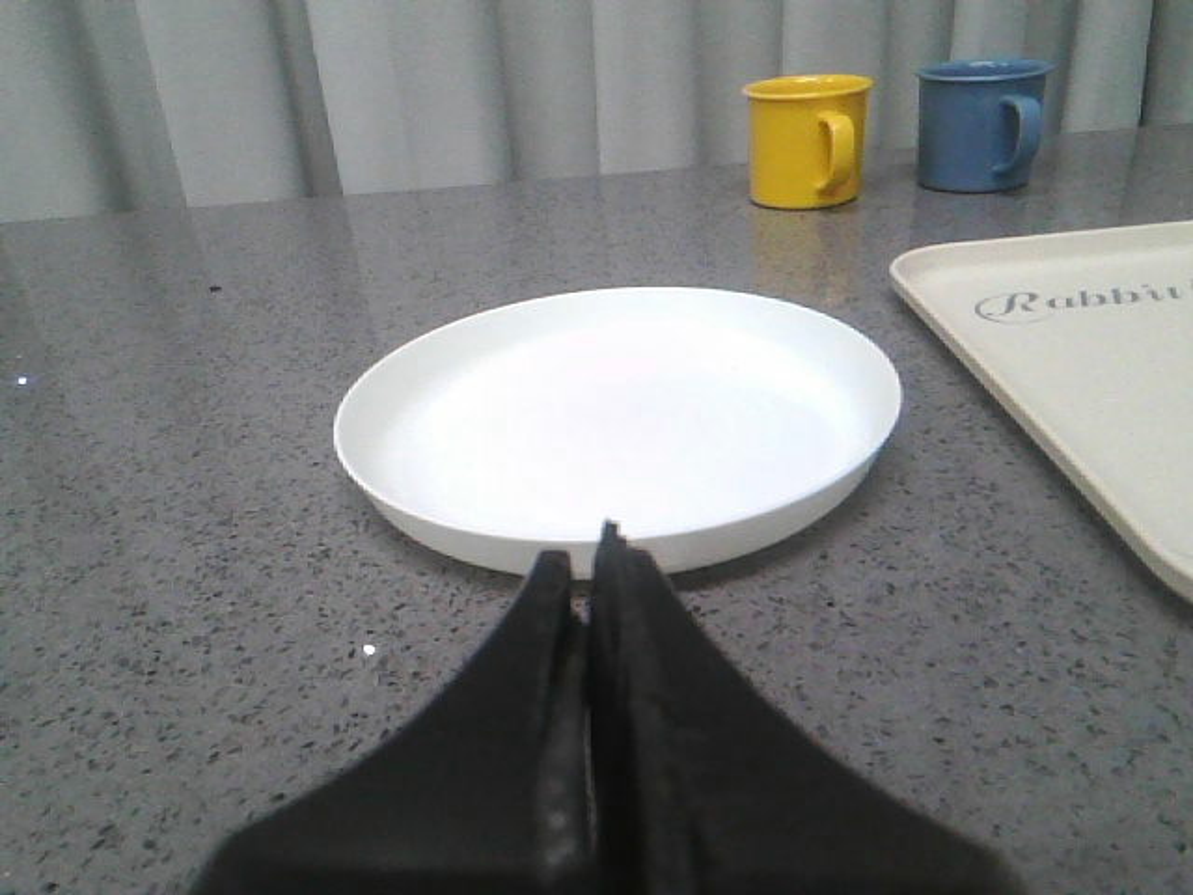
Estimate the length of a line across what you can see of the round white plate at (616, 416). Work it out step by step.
Real size: about 17.0 cm
Edge pixels: (334, 448), (900, 415)
Size in the image = sqrt((900 - 334)^2 + (448 - 415)^2) = 567 px
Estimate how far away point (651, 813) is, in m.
0.069
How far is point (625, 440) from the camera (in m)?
0.311
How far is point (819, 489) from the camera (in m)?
0.237
